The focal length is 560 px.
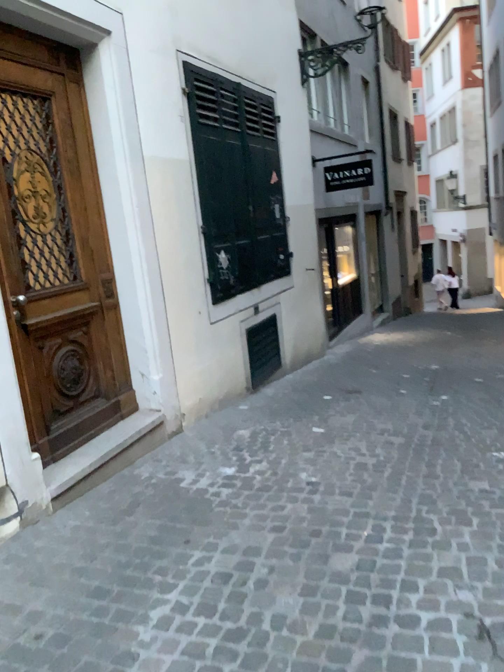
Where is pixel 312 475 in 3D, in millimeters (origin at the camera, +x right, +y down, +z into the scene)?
(371, 883, 3383)

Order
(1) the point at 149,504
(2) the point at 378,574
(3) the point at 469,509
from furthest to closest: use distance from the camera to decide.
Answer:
(1) the point at 149,504, (3) the point at 469,509, (2) the point at 378,574

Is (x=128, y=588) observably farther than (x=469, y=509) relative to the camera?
No

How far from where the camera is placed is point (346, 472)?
3.39 m

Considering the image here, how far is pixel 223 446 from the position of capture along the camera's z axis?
402cm

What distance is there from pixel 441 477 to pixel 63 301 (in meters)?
2.52

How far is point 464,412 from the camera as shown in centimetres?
448

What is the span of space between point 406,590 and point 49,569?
154 cm

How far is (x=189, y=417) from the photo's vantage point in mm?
4551

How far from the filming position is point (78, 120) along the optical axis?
12.3 ft

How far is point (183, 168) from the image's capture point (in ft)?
15.1

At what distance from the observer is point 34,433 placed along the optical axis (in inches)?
121

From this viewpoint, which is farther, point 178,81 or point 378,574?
point 178,81

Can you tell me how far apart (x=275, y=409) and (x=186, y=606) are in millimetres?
2800

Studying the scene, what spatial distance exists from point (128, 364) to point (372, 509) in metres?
2.07

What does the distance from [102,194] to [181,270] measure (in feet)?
2.88

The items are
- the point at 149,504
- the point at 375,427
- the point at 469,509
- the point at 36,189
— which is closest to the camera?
the point at 469,509

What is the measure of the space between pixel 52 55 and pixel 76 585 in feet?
10.0

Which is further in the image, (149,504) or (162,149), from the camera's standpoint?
(162,149)

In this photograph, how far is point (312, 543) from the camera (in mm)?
2562

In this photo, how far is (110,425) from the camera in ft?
12.9

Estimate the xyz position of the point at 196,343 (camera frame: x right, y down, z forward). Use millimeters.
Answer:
(-446, 126, 4645)

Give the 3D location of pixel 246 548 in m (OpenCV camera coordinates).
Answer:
(-0.02, 1.01, 2.57)
